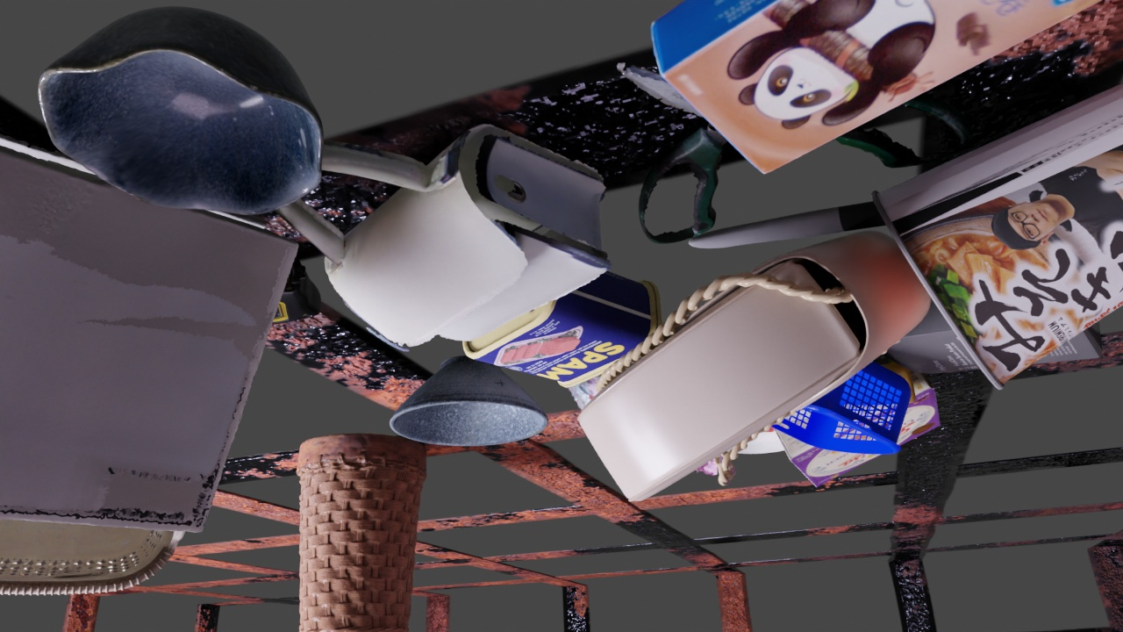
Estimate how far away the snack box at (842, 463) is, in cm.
79.8
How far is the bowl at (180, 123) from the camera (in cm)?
34.2
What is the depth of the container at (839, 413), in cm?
64.0
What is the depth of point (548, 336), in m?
0.54
